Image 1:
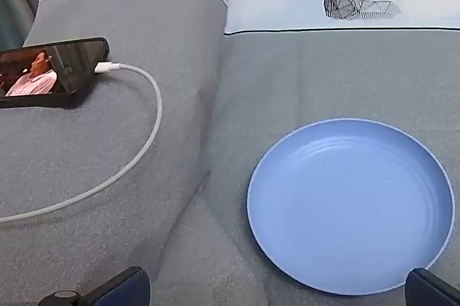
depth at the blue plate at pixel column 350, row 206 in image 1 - 15.0 in.
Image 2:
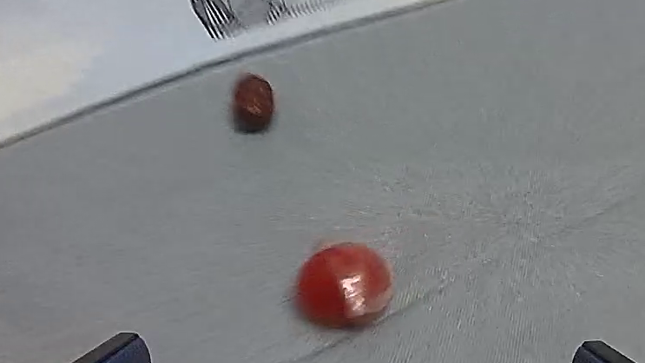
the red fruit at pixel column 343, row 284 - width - 1.3 in.
